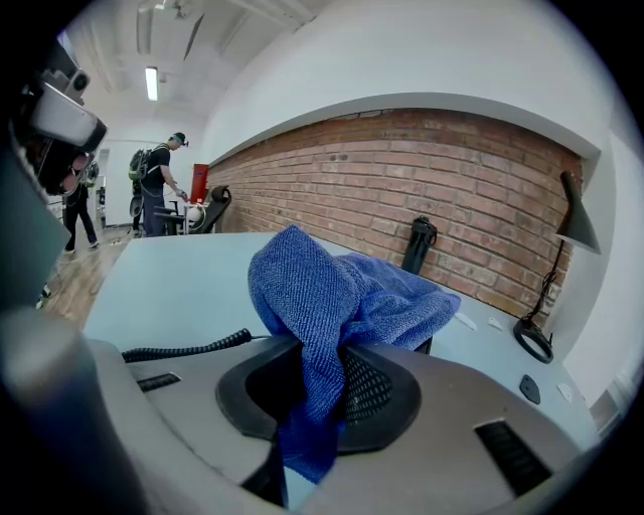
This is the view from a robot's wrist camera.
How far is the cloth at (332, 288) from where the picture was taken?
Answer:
9.3 centimeters
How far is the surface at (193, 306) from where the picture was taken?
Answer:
18.6 centimeters
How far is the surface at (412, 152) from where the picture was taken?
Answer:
48.9 centimeters
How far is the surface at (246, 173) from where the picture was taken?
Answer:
137.6 centimeters
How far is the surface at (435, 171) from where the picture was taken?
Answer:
45.1 centimeters
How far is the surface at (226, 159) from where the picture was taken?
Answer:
179.0 centimeters
